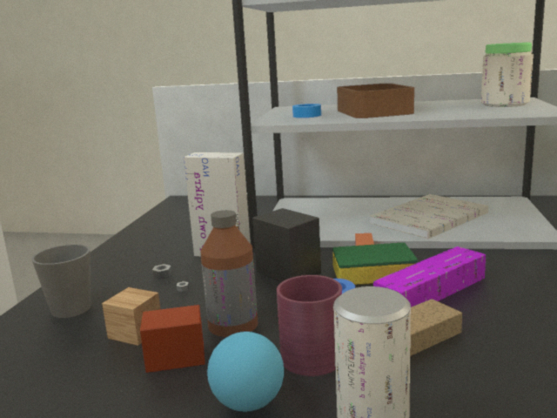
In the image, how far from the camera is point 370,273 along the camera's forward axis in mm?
797

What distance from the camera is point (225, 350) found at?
52.2cm

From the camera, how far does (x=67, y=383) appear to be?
0.60 metres

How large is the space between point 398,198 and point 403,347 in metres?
0.73

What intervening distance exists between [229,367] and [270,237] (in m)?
0.33

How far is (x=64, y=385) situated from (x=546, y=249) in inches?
28.75

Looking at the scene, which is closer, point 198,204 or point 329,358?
point 329,358

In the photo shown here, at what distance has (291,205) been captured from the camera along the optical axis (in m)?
1.16

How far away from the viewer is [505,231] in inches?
37.25

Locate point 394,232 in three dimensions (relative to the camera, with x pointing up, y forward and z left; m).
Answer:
(-0.040, 0.974, -0.203)

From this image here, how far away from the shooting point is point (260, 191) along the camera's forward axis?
4.259 ft

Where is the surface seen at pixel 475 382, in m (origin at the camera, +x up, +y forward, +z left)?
(-0.176, 0.565, -0.200)

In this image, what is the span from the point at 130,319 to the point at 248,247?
0.16 m

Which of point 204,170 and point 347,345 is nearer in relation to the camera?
point 347,345

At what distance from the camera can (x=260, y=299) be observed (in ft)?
2.55

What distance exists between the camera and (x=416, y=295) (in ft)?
2.32

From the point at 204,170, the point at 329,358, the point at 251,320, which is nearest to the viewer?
the point at 329,358

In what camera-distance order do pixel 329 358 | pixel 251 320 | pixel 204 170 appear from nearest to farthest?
1. pixel 329 358
2. pixel 251 320
3. pixel 204 170

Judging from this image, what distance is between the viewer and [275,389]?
523 millimetres

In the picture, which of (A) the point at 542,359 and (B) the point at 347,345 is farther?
(A) the point at 542,359

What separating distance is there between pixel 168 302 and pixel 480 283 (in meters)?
0.44

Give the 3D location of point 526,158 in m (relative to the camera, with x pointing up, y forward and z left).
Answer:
(0.099, 1.105, -0.493)

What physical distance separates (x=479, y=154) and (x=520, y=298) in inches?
20.02
